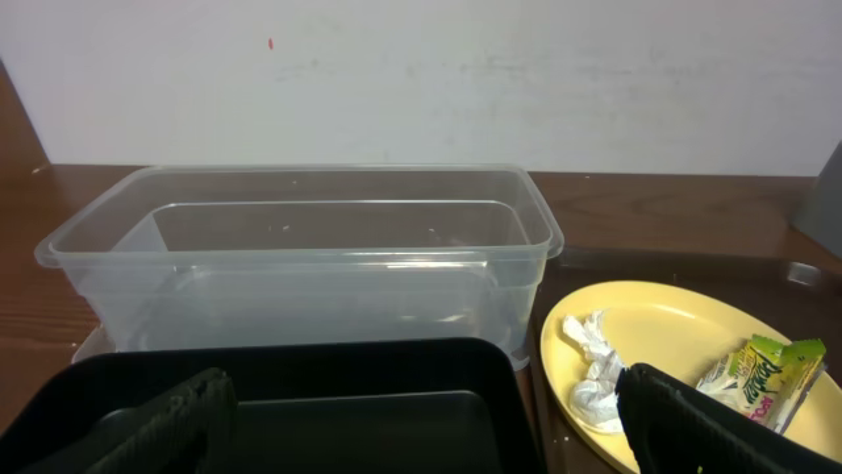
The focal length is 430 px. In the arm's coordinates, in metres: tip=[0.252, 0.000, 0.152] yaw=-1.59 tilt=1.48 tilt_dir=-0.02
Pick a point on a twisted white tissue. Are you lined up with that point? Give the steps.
Twisted white tissue: at (592, 395)
Where the gripper would land if lowered vertically: below the picture
Offset right in the picture ≈ 0.108 m
Offset up in the picture ≈ 0.109 m
Picture right, in the arm's axes = (cos(yaw), sin(yaw)) = (cos(-1.59), sin(-1.59)) = (-0.019, -1.000)
Picture up, in the arm's axes = (-sin(yaw), cos(yaw)) = (1.000, -0.019)
Move = offset right × picture right + offset up × picture up = 0.108 × (-0.019, -1.000) + 0.109 × (1.000, -0.019) = (0.107, -0.110) m
New position = tip + move = (0.252, 0.000) + (0.107, -0.110) = (0.359, -0.110) m
Length of the move = √(0.107² + (-0.110)²) = 0.153 m
Lined up (within 0.02 m)? 0.153 ≥ 0.02, so no
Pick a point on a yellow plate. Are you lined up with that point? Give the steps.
Yellow plate: at (671, 328)
Where the gripper would land if lowered vertically: below the picture
Offset right in the picture ≈ 0.201 m
Offset up in the picture ≈ 0.189 m
Picture right, in the arm's axes = (cos(yaw), sin(yaw)) = (cos(-1.59), sin(-1.59)) = (-0.019, -1.000)
Picture up, in the arm's axes = (-sin(yaw), cos(yaw)) = (1.000, -0.019)
Move = offset right × picture right + offset up × picture up = 0.201 × (-0.019, -1.000) + 0.189 × (1.000, -0.019) = (0.185, -0.205) m
New position = tip + move = (0.252, 0.000) + (0.185, -0.205) = (0.437, -0.205) m
Length of the move = √(0.185² + (-0.205)²) = 0.276 m
Lined up (within 0.02 m)? 0.276 ≥ 0.02, so no
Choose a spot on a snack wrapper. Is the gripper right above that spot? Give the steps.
Snack wrapper: at (761, 379)
Where the gripper would land if lowered vertically: below the picture
Offset right in the picture ≈ 0.230 m
Offset up in the picture ≈ 0.129 m
Picture right, in the arm's axes = (cos(yaw), sin(yaw)) = (cos(-1.59), sin(-1.59)) = (-0.019, -1.000)
Picture up, in the arm's axes = (-sin(yaw), cos(yaw)) = (1.000, -0.019)
Move = offset right × picture right + offset up × picture up = 0.230 × (-0.019, -1.000) + 0.129 × (1.000, -0.019) = (0.125, -0.232) m
New position = tip + move = (0.252, 0.000) + (0.125, -0.232) = (0.377, -0.232) m
Length of the move = √(0.125² + (-0.232)²) = 0.264 m
Lined up (within 0.02 m)? 0.264 ≥ 0.02, so no
